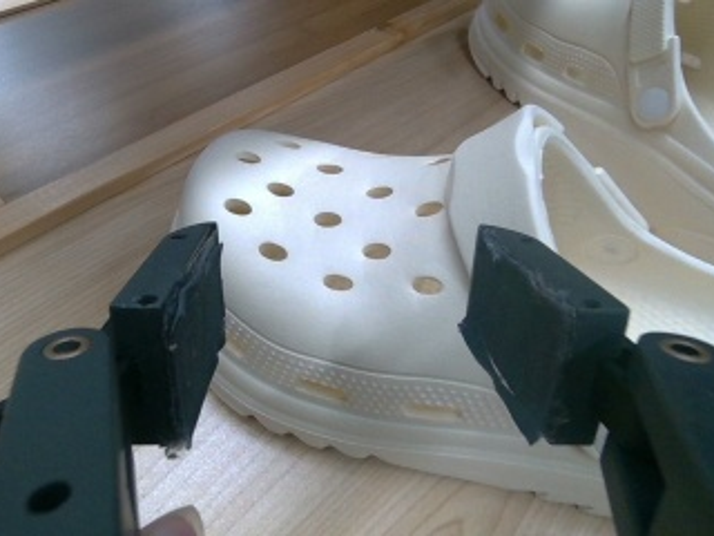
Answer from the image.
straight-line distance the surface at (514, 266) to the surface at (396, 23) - 0.328 m
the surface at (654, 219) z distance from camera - 0.265 m
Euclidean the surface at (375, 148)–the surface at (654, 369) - 0.239 m
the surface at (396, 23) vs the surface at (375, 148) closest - the surface at (375, 148)
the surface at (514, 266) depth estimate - 0.093 m
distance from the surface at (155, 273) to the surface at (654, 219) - 0.265 m
